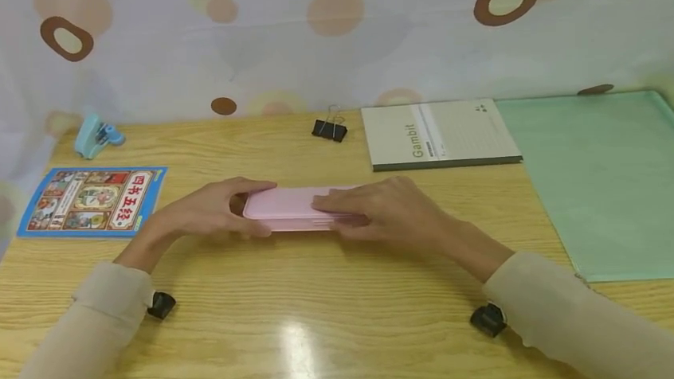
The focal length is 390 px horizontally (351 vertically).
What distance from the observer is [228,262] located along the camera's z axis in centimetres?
51.3

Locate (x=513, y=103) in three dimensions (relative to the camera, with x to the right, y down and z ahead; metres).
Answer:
(0.274, -0.151, 0.682)

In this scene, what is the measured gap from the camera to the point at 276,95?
0.64 meters

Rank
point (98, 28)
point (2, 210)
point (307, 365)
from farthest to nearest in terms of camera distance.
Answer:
point (2, 210) > point (98, 28) > point (307, 365)

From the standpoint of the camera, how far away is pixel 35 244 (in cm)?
51.7

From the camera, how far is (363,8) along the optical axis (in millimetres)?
520

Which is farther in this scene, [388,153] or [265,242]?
[388,153]

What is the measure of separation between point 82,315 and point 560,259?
53.1 centimetres

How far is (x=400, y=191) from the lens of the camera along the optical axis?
447 mm

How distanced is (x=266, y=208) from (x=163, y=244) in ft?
0.45

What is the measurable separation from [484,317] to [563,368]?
10.1 centimetres

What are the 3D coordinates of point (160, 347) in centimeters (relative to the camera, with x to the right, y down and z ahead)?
(-20.8, 20.9, 44.3)

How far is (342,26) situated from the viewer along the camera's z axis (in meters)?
0.54

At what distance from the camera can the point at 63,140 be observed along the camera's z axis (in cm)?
62.8

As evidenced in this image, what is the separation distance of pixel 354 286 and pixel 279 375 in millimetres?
142

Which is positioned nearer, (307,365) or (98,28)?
(307,365)

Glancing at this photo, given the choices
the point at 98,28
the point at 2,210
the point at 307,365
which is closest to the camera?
the point at 307,365

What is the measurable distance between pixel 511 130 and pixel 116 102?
0.63 meters

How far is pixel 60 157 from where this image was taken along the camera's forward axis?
0.61 metres

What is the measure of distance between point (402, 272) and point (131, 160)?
0.47 meters

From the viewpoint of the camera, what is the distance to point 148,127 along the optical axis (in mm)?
671

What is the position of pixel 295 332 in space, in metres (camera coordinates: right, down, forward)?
(-0.048, 0.184, 0.459)

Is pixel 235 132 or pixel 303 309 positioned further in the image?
pixel 235 132
